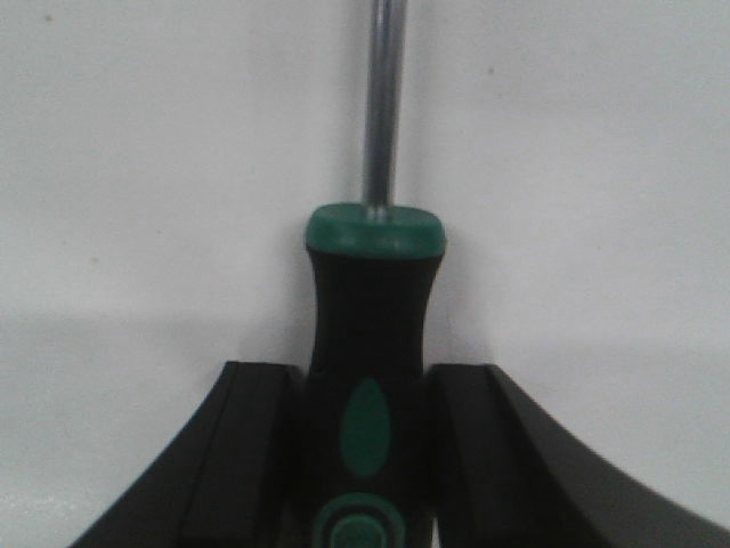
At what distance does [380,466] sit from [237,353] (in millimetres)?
36

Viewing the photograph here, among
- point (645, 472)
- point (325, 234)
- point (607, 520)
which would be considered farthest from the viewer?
point (645, 472)

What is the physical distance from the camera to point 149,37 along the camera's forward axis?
0.319 feet

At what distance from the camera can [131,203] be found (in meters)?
0.103

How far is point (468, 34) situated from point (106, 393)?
96 mm

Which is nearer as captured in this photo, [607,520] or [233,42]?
[607,520]

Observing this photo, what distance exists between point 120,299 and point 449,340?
64 millimetres

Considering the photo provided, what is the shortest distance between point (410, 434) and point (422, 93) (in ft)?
0.197

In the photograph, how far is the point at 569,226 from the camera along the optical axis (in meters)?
0.108

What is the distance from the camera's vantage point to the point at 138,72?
9.8 cm

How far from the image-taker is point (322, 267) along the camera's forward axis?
9.5cm

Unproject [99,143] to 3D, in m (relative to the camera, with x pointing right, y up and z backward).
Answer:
(-0.047, 0.020, -0.101)

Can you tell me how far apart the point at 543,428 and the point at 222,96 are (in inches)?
3.06

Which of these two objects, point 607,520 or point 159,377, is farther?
point 159,377

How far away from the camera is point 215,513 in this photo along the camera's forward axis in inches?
2.89

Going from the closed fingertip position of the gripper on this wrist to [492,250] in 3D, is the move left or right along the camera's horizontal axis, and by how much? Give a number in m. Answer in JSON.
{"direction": "right", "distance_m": 0.025}

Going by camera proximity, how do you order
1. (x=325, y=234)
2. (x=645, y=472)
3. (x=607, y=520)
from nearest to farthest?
(x=607, y=520) < (x=325, y=234) < (x=645, y=472)

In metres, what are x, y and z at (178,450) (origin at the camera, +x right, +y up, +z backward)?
(-0.028, -0.029, -0.085)

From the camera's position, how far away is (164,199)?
10.3cm

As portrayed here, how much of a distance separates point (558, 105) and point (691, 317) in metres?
0.050

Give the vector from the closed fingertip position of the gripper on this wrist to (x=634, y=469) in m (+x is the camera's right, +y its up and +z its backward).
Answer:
(0.057, -0.015, 0.000)

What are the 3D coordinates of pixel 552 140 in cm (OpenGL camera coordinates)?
(3.4, 2.1, -10.3)

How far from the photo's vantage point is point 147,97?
0.099m

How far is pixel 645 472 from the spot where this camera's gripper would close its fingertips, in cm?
6.2

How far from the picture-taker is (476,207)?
107mm

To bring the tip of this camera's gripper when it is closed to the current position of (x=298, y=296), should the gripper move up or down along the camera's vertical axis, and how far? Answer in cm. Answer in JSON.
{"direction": "up", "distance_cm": 2.2}

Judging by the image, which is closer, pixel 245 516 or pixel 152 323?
pixel 245 516
